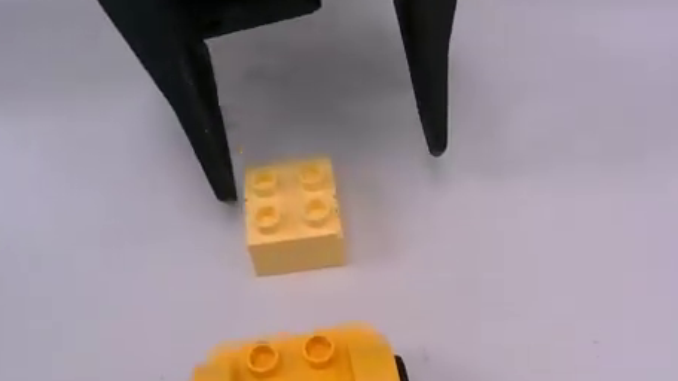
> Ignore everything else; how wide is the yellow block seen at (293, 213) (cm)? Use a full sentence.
Edge to edge, the yellow block seen at (293, 213) spans 3.2 cm.
